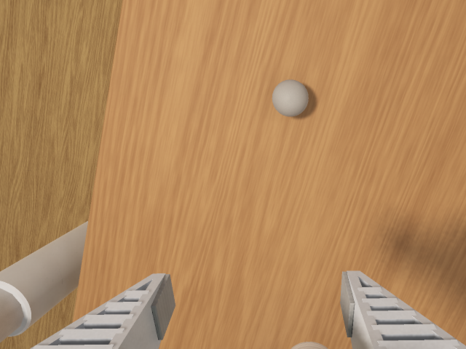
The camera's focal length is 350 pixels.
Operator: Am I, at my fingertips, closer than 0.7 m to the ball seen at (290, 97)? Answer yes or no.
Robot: Yes.
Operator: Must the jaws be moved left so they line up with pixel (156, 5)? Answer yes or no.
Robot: Yes.
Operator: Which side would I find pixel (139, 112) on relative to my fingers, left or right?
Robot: Left.
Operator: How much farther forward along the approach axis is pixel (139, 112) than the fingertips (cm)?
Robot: Approx. 32.0 cm.
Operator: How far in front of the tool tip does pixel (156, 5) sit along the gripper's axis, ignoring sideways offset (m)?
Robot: Approx. 0.338 m.
